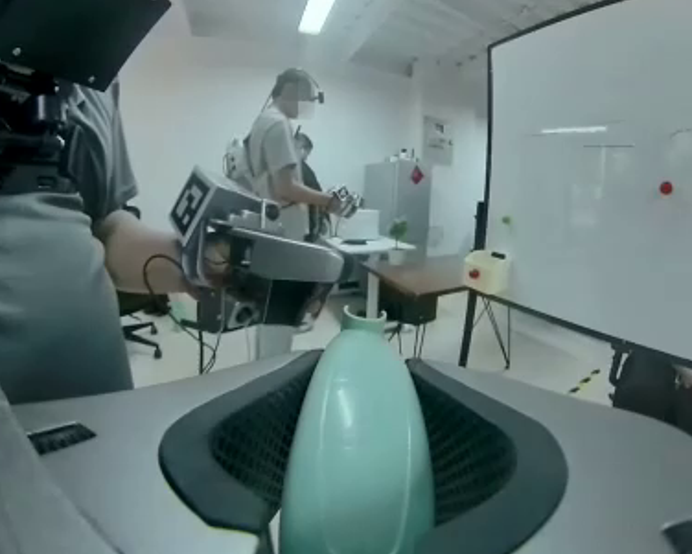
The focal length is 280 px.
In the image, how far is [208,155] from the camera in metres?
2.93

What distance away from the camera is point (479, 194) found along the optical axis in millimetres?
4152

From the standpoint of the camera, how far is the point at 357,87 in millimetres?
3253

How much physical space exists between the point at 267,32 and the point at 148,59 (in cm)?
155.5

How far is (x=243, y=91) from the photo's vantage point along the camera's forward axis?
2828mm

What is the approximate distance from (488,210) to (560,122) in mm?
416

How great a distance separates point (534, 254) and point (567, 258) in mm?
119

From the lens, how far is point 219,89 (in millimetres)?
2729

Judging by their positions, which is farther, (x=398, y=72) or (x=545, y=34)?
(x=398, y=72)

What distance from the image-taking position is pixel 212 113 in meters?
2.79

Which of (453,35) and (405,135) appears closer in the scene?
(453,35)

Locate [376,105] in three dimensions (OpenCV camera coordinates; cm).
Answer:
(41.1, -237.5, 339.8)

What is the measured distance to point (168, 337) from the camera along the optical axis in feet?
7.97

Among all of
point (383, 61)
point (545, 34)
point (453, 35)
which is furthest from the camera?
point (383, 61)

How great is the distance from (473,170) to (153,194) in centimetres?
457.8

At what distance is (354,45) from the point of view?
266.4 cm

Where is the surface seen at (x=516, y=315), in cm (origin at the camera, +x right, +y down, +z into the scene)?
(203.0, 54.2, 310.4)
